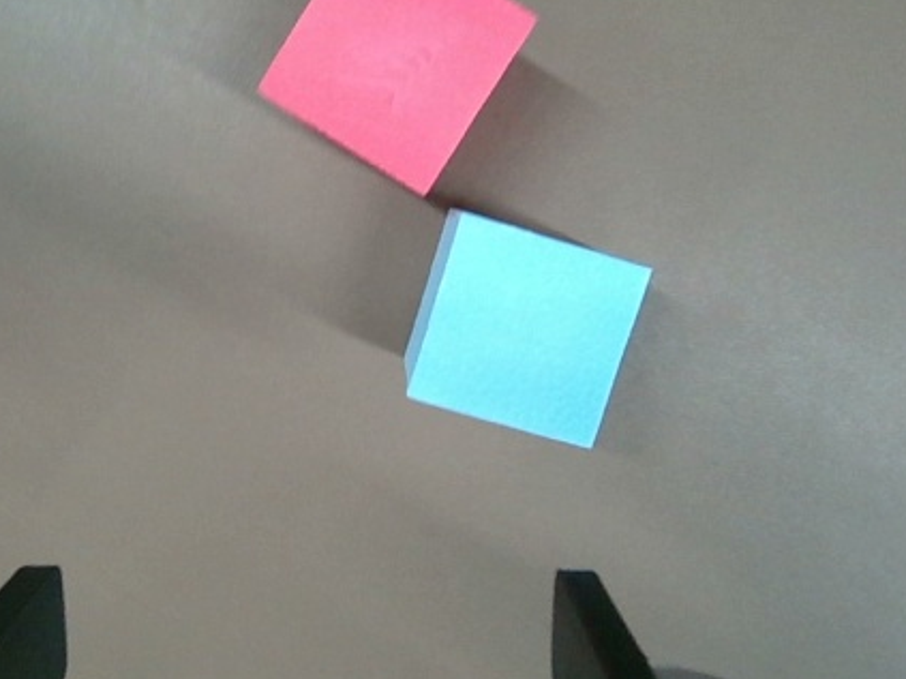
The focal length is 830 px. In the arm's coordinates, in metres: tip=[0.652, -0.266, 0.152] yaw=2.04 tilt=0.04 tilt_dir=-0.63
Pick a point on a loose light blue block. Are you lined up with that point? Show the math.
Loose light blue block: at (530, 328)
Spot straight below the gripper: (348, 419)
Gap right in the image ~ 0.059 m
Gap up in the image ~ 0.044 m
Image right, in the arm's axes = (cos(yaw), sin(yaw)) = (cos(2.04), sin(2.04)) = (-0.452, 0.892)
Image up, in the arm's axes = (-sin(yaw), cos(yaw)) = (-0.892, -0.452)
Move = gap right * image right + gap up * image up = 0.059 * (-0.452, 0.892) + 0.044 * (-0.892, -0.452) = (-0.066, 0.033) m
Goal = tip + move = (0.652, -0.266) + (-0.066, 0.033) = (0.586, -0.233) m
Distance to move = sqrt((-0.066)**2 + 0.033**2) = 0.074 m
Lined up (within 0.02 m)? 0.074 >= 0.02, so no
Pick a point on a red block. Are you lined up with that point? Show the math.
Red block: at (397, 50)
Spot straight below the gripper: (348, 419)
Gap right in the image ~ 0.021 m
Gap up in the image ~ 0.127 m
Image right, in the arm's axes = (cos(yaw), sin(yaw)) = (cos(2.04), sin(2.04)) = (-0.452, 0.892)
Image up, in the arm's axes = (-sin(yaw), cos(yaw)) = (-0.892, -0.452)
Move = gap right * image right + gap up * image up = 0.021 * (-0.452, 0.892) + 0.127 * (-0.892, -0.452) = (-0.123, -0.039) m
Goal = tip + move = (0.652, -0.266) + (-0.123, -0.039) = (0.529, -0.305) m
Distance to move = sqrt((-0.123)**2 + (-0.039)**2) = 0.129 m
Lined up (within 0.02 m)? 0.129 >= 0.02, so no
